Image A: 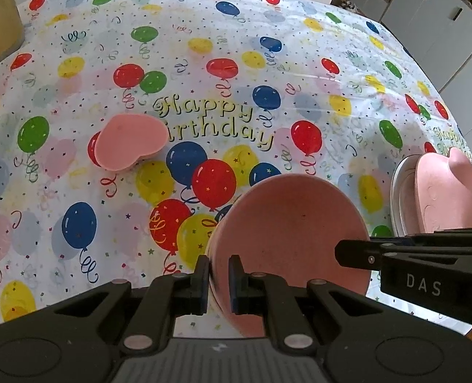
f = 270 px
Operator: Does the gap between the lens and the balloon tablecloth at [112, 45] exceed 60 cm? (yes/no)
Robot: no
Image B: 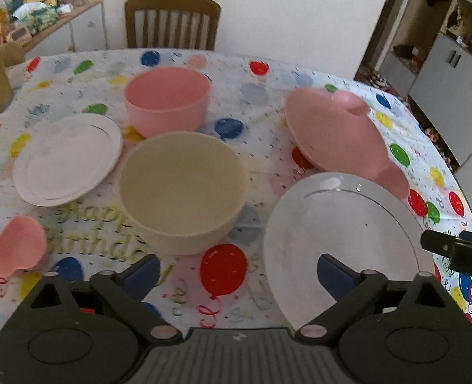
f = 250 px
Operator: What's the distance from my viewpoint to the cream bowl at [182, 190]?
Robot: 24.8 cm
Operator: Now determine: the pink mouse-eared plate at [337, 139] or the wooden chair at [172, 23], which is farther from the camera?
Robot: the wooden chair
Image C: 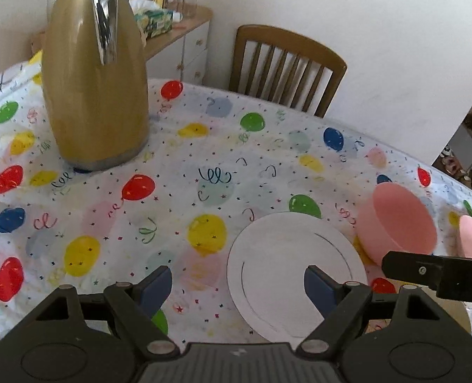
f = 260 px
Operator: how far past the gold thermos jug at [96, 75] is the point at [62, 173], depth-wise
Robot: 5.2 cm
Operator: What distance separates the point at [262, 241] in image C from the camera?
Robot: 28.0 cm
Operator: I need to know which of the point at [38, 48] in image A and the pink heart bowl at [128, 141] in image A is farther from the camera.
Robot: the point at [38, 48] in image A
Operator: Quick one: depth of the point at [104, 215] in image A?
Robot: 23.6 cm
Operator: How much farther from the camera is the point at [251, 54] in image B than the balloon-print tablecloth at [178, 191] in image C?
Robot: 79.6 cm
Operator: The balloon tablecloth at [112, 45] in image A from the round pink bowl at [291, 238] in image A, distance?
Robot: 36.8 cm
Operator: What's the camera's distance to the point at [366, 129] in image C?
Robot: 113.9 cm
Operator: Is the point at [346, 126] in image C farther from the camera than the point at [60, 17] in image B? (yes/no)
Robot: yes
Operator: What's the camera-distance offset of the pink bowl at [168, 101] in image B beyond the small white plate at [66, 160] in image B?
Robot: 6.5 cm
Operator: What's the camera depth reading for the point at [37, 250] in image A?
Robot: 20.6 cm
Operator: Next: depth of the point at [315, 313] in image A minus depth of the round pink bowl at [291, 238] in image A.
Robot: -10.4 cm
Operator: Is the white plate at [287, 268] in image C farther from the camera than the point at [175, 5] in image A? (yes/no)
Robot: no
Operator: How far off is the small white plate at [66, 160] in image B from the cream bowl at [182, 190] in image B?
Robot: 16.6 cm
